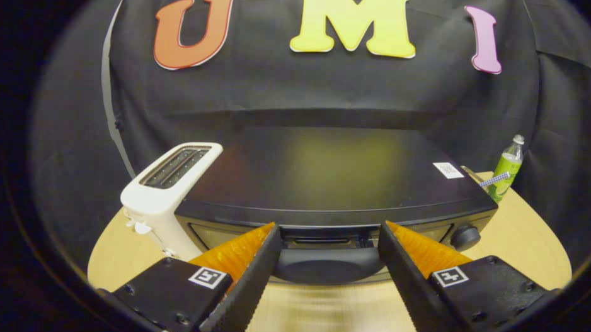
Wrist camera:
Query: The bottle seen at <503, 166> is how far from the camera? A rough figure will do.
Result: 29 cm
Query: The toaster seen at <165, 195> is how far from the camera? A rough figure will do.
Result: 23 cm
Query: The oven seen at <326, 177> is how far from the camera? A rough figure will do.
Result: 21 cm
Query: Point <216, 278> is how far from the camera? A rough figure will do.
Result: 7 cm
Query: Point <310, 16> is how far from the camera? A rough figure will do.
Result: 40 cm
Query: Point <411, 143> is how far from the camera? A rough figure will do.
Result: 27 cm
